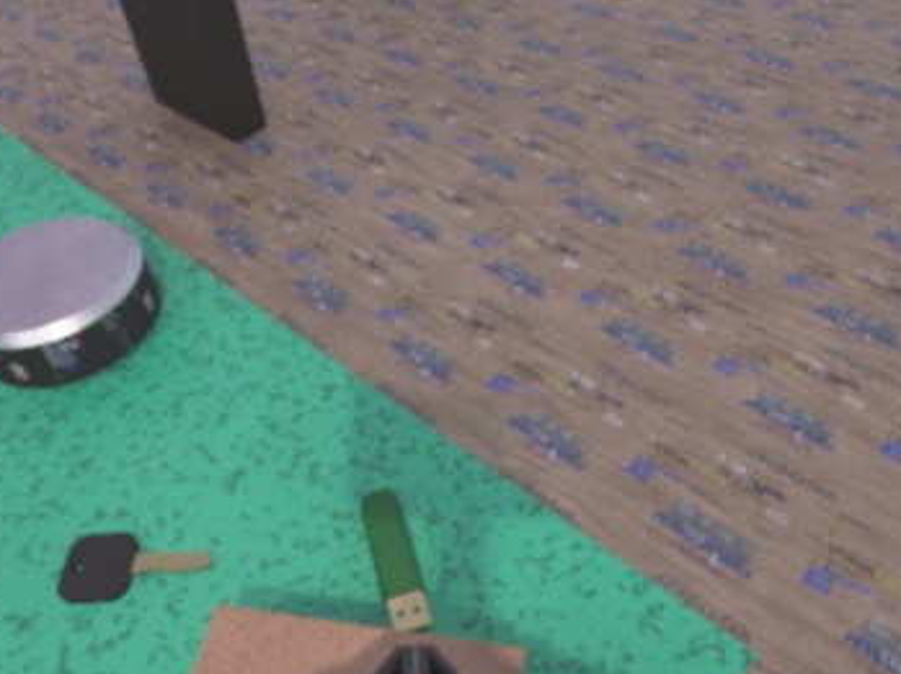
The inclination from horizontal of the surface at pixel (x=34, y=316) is 1 deg.
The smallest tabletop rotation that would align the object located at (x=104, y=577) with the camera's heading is 89 deg.
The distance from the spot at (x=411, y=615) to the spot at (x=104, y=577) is 11.0 cm.
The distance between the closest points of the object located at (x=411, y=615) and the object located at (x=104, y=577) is 5.4 cm.
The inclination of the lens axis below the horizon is 47 deg.
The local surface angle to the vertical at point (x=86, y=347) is 0 deg.
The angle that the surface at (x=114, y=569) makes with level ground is 1 deg.
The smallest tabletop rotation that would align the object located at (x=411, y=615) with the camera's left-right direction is 73 deg.
